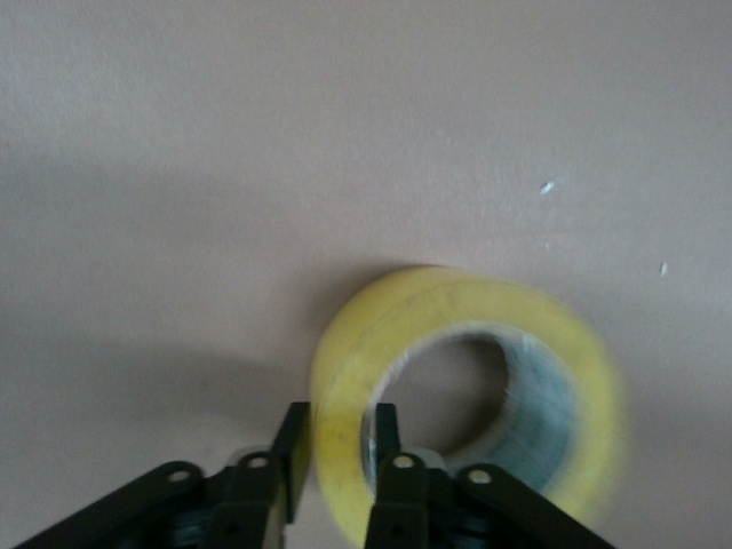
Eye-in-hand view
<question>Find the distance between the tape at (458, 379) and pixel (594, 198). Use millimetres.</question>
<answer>103mm.</answer>
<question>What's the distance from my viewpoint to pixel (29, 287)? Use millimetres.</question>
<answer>165mm.</answer>
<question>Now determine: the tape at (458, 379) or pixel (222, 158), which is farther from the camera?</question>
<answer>The tape at (458, 379).</answer>
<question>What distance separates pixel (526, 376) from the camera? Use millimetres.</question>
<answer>189mm.</answer>
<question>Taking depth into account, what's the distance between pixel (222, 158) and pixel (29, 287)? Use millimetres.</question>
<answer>87mm.</answer>
